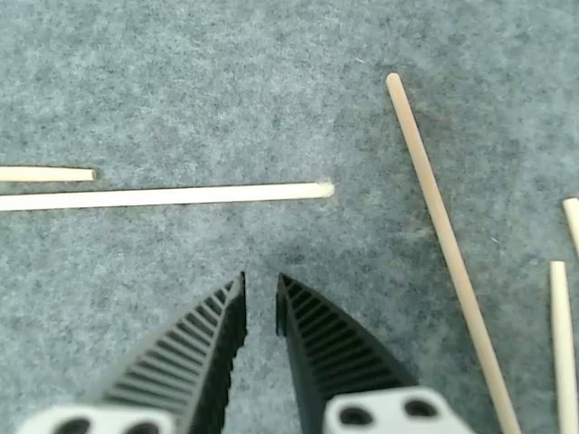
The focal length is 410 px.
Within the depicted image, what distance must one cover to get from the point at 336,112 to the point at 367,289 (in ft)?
0.264

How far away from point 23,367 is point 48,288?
0.113ft

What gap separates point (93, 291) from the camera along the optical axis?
0.578 feet

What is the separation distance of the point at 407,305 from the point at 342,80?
0.105 m

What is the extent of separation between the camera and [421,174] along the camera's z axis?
18.0cm

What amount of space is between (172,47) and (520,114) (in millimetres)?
161

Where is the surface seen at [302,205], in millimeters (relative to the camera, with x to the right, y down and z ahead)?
(7, -6, 180)

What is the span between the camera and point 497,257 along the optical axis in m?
0.178

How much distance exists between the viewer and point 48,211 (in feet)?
0.590

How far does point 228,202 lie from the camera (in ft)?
0.590

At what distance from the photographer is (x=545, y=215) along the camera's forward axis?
18.0 cm

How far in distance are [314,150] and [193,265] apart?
0.242 feet

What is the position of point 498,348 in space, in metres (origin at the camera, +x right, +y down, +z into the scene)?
(0.090, 0.055, 0.174)

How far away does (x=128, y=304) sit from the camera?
0.575ft

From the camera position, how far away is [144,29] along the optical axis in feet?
0.622

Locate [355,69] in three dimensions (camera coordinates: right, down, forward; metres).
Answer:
(0.031, -0.068, 0.188)

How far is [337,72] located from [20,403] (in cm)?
19.9

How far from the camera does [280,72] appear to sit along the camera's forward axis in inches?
7.39
